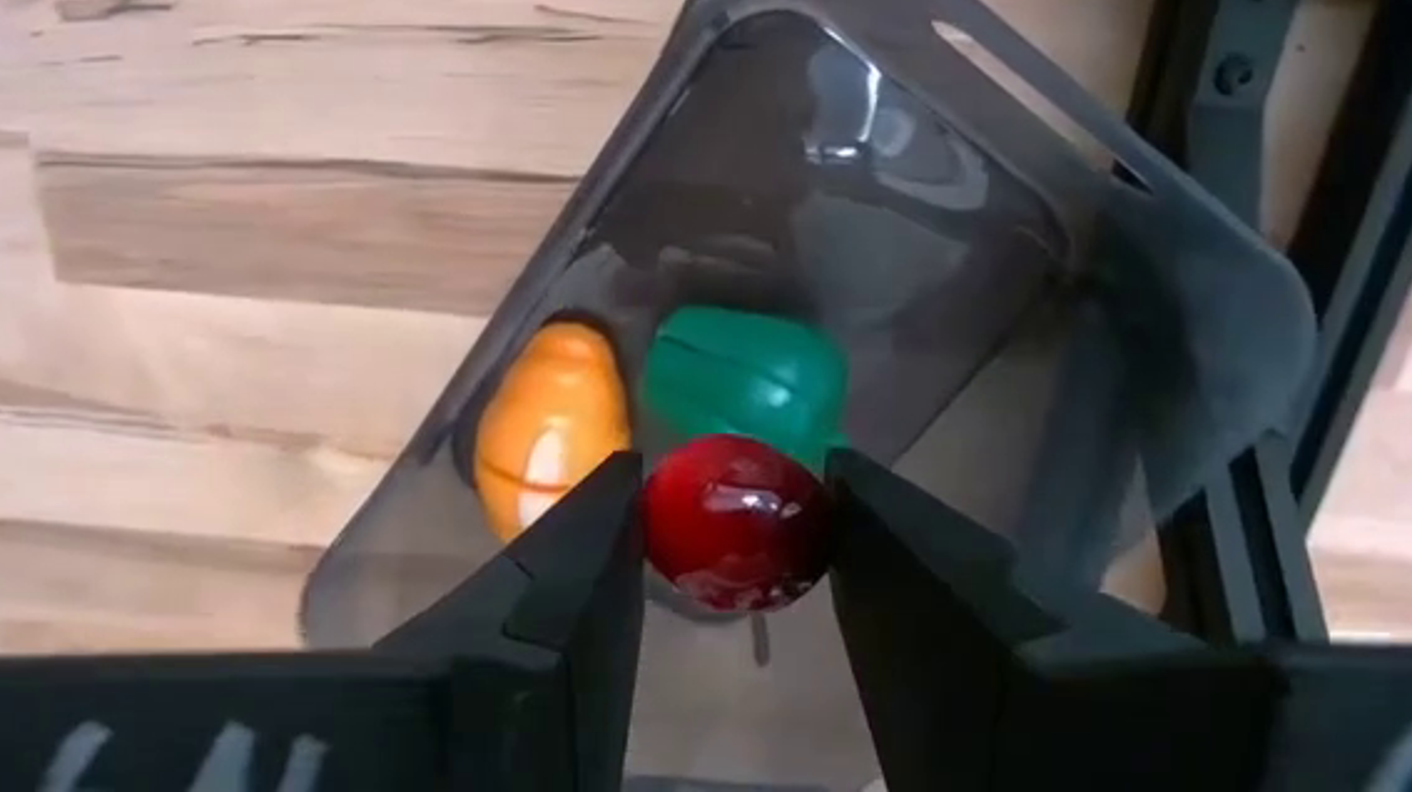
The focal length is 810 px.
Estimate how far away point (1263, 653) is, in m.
0.04
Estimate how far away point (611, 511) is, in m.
0.09
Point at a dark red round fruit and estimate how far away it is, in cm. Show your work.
Location: (733, 496)
Edge pixels: (737, 437), (737, 608)
Size in the image = 608 - 437 = 171 px
Physical size ≈ 2.0 cm
Distance from the camera = focal length * physical size / size in the image = 810 * 2.0 / 171 = 9.5 cm
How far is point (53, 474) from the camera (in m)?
0.27
